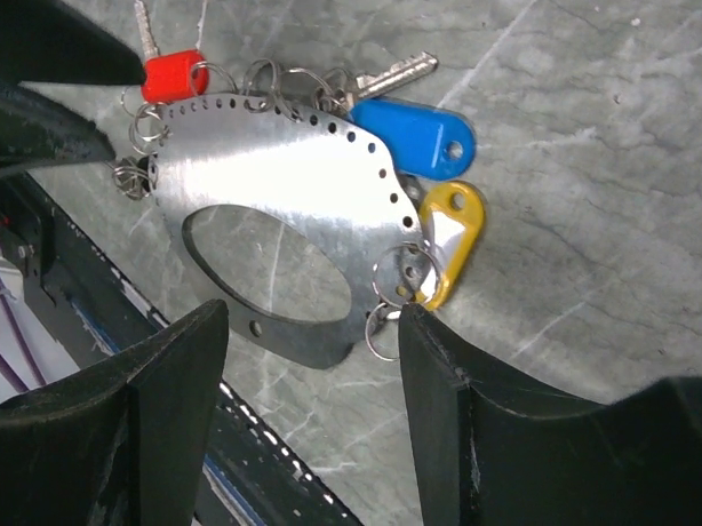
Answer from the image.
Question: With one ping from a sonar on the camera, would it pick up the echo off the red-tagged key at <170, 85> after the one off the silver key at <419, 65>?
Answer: yes

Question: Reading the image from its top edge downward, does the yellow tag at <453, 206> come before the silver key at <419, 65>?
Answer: no

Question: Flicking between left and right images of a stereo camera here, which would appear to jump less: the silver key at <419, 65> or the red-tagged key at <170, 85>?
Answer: the red-tagged key

